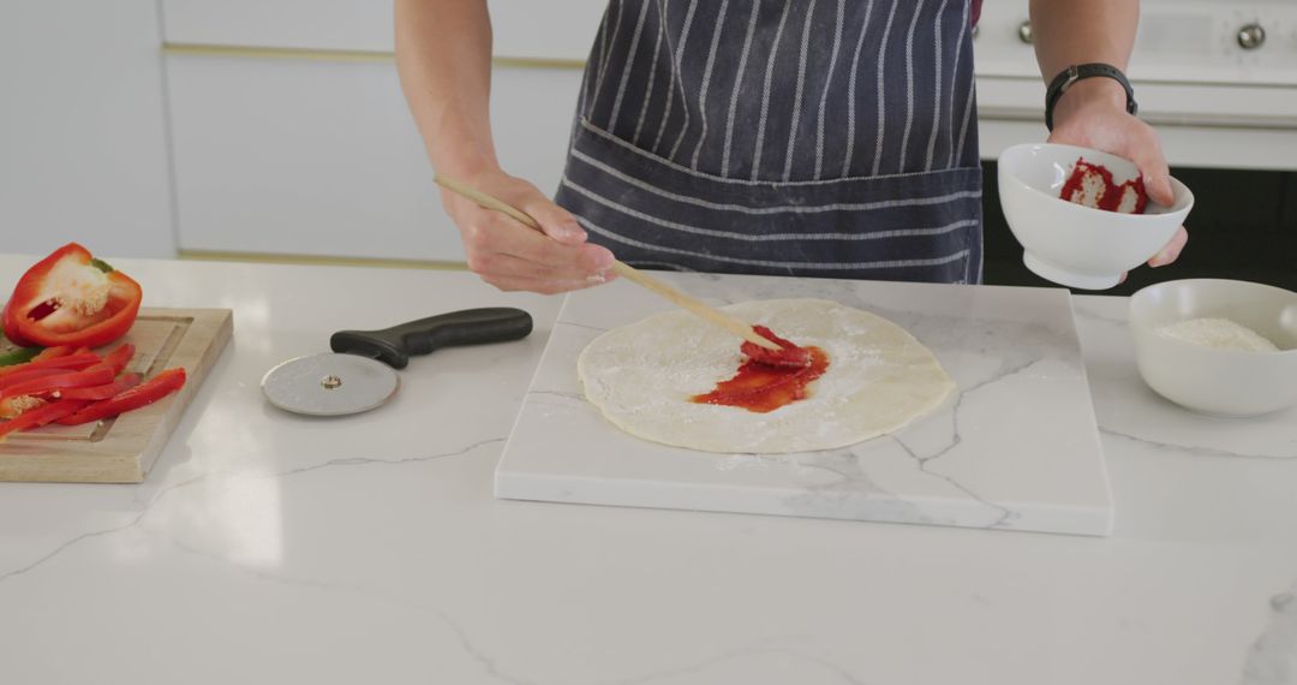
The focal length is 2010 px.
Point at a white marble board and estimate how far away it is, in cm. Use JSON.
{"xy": [885, 476], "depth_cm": 128.6}
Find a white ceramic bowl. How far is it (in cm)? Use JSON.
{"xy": [1080, 226], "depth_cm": 138.8}
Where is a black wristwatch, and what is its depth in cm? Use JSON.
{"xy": [1085, 75], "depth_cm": 162.1}
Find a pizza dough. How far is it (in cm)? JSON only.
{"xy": [710, 357], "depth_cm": 144.2}
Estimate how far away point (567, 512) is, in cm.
128.1
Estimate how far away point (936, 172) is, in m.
1.662
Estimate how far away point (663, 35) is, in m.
1.637
